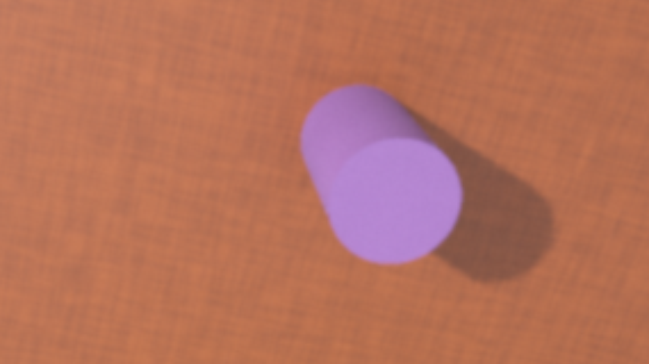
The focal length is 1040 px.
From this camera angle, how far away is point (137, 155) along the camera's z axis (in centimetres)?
36.5

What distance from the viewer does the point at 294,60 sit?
36.3 centimetres

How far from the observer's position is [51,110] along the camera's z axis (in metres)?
0.356

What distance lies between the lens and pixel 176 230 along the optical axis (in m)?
0.376

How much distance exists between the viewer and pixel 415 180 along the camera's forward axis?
1.014 ft

